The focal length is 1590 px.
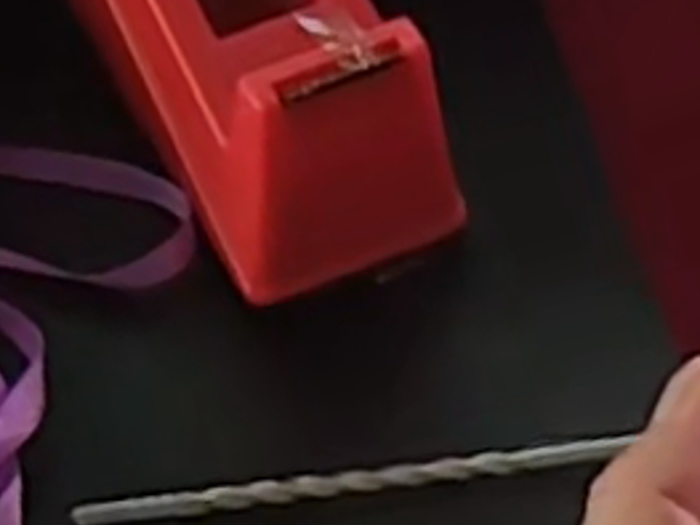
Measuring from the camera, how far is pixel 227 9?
400mm

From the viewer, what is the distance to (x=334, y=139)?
369 millimetres

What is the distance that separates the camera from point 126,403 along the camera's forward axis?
415 millimetres

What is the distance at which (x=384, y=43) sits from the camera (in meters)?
0.365

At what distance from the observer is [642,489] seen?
255 millimetres

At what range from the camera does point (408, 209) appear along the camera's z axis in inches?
15.26

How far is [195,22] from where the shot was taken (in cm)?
39.6

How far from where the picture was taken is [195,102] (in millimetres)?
392

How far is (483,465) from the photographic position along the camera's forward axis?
0.361 m
